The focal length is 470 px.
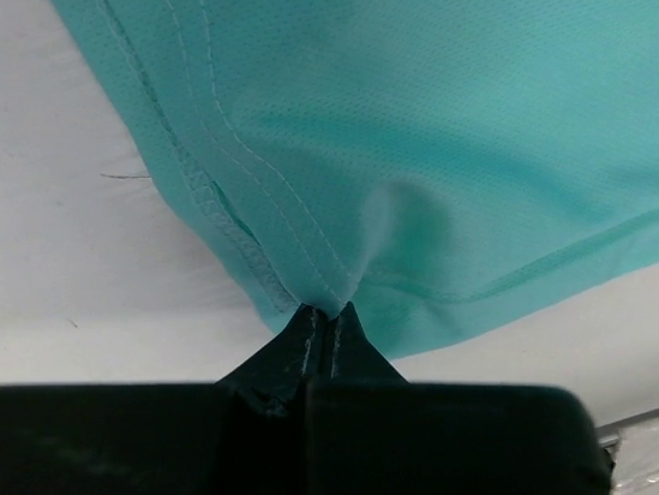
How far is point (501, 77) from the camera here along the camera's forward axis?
0.375 feet

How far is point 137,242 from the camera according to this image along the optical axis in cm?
12.8

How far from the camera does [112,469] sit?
0.102ft

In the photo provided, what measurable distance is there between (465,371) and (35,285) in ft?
0.53

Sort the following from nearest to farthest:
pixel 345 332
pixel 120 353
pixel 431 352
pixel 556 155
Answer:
pixel 345 332 < pixel 556 155 < pixel 120 353 < pixel 431 352

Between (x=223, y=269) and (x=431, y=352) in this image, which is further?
(x=431, y=352)

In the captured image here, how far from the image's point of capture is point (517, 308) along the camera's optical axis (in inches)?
6.94

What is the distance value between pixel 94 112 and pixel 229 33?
34 millimetres

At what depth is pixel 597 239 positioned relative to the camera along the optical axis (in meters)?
0.16

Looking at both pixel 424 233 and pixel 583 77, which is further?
pixel 424 233

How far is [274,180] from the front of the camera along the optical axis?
0.12m

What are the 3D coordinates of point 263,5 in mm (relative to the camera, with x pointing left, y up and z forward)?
(13, 49, 96)

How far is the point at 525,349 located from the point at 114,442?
0.646 feet

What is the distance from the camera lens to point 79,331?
14.5 cm

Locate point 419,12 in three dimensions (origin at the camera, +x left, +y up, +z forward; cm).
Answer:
(-1.9, 5.0, 10.1)

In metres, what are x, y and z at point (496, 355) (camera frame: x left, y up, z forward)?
(-0.072, -0.046, 0.198)

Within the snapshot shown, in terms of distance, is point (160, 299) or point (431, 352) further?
point (431, 352)

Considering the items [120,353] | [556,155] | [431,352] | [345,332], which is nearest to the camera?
[345,332]

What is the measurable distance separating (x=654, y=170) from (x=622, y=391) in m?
0.16

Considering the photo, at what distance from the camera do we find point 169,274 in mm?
137

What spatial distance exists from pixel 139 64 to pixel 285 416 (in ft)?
0.27

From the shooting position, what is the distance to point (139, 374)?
164mm

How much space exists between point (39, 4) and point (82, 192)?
4.2 centimetres
